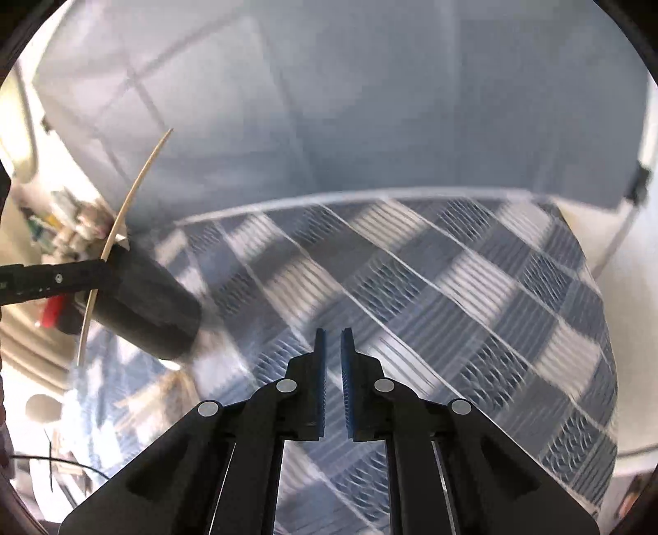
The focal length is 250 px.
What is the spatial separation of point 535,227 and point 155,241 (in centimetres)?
74.0

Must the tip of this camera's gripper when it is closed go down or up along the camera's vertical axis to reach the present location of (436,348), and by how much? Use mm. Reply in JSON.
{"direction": "down", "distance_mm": 39}

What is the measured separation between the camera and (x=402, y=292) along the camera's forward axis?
27.6 centimetres

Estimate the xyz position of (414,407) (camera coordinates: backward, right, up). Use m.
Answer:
(-0.068, 0.027, -0.042)

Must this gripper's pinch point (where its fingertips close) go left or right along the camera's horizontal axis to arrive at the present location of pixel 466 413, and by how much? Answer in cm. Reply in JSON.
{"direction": "right", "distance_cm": 4.3}

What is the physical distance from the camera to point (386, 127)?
274mm

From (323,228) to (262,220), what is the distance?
11.6 centimetres

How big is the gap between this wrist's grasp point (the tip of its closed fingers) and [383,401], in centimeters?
5.7

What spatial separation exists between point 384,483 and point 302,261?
283mm

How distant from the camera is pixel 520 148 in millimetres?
240

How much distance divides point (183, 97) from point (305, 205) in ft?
0.876

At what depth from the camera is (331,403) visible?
0.226m

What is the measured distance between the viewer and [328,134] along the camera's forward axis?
29.7 cm

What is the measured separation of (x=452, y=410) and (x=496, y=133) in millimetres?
335

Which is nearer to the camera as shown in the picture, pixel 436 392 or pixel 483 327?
pixel 436 392

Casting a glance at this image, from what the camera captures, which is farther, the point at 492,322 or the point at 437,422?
the point at 492,322

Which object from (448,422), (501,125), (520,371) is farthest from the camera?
(501,125)

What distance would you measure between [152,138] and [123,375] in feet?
1.338

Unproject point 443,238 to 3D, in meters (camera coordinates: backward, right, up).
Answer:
(-0.302, 0.150, 0.045)

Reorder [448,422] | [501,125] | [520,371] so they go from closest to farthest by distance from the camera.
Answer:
[448,422], [520,371], [501,125]

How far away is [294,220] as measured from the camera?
0.389m

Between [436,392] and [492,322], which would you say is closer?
[436,392]

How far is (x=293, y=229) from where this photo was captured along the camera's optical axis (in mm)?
379

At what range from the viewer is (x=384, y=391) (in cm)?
7.7

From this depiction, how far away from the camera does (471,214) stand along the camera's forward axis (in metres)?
0.309

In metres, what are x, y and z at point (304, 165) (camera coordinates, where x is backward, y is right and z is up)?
(-0.346, -0.035, 0.158)

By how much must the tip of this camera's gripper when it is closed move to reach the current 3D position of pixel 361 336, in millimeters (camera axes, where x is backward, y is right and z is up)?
(-130, 34, -30)
